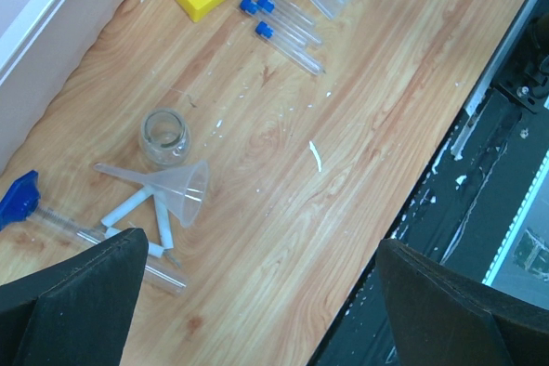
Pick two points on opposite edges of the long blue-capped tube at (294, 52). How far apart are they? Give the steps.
Physical size ≈ 8.6 cm
Opposite edges: (257, 25), (322, 72)
Size in the image = √((322 − 257)² + (72 − 25)²) = 80 px
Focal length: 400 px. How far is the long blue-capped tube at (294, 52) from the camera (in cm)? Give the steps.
Distance from the camera = focal length × physical size / size in the image = 400 × 8.6 / 80 = 43.0 cm
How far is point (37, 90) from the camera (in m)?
0.32
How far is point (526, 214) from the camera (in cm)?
46.7
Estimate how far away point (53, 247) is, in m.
0.36
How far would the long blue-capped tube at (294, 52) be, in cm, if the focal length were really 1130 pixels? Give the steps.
Distance from the camera = focal length × physical size / size in the image = 1130 × 8.6 / 80 = 121.5 cm
